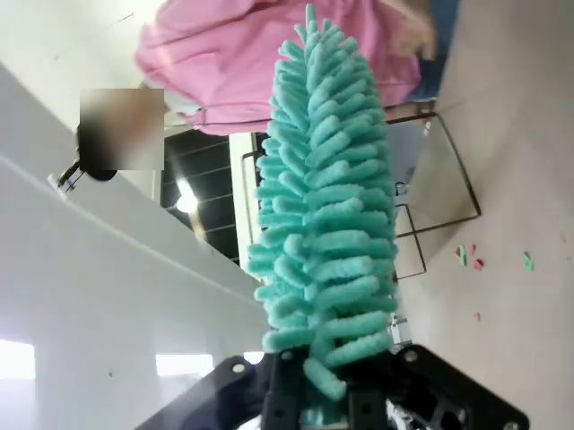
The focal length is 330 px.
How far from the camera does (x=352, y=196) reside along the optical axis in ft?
0.396

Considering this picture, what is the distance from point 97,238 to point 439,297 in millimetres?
2222

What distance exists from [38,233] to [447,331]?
2.083 meters

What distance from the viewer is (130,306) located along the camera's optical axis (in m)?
2.299

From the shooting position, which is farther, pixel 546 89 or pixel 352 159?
pixel 546 89

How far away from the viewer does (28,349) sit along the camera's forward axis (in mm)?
1291

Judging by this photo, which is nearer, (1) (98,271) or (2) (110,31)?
(1) (98,271)

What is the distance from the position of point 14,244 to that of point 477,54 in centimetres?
208.1

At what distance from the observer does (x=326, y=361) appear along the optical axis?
100mm

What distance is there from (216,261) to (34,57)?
320.9 centimetres

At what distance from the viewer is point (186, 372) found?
2759mm

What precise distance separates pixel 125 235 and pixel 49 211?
30.56 inches

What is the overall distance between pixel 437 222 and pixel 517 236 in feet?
0.970

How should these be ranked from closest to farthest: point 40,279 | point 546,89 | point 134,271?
point 546,89
point 40,279
point 134,271

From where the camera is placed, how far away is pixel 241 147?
6.691 m

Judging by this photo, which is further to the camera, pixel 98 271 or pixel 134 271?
pixel 134 271

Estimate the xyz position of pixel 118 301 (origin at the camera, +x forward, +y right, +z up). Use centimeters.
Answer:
(219.0, -121.1, -56.9)

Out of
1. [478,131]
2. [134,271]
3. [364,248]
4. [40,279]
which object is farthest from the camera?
[134,271]

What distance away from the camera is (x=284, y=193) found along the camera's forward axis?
134mm

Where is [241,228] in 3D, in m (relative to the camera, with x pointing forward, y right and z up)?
(6.106, -0.746, -0.069)

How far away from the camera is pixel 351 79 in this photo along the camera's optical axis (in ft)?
0.467

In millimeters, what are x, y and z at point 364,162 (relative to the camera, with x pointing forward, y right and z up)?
(125, 33, 25)

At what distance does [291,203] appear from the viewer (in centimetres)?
12.8
